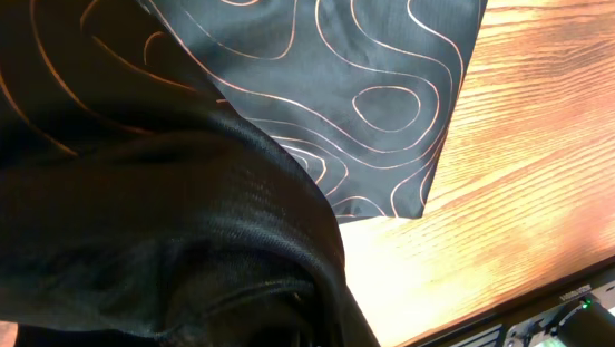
please estimate depth for the spot at pixel (325, 49)
[A] 115 mm
[B] 192 mm
-> [B]
In this picture, how far from the camera is the spot at pixel (486, 195)?
[A] 303 mm
[B] 157 mm
-> [A]
Between the spot at pixel (572, 142) and the spot at pixel (529, 346), which is further from where the shot was taken?
[A] the spot at pixel (529, 346)
[B] the spot at pixel (572, 142)
-> [A]
In this picture, how far from the camera is the spot at pixel (448, 222)?
[A] 303 mm
[B] 193 mm
-> [A]
